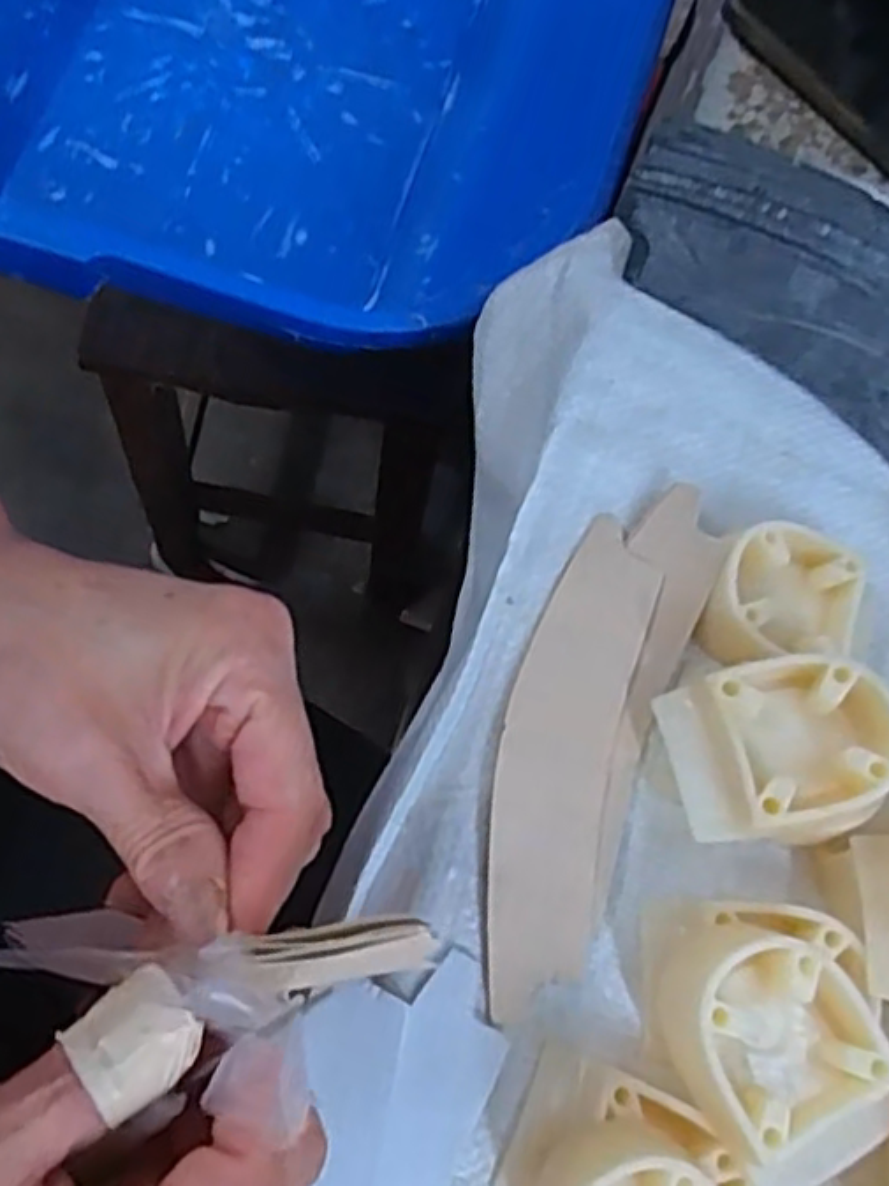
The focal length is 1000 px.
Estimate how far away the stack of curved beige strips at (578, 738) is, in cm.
30.7
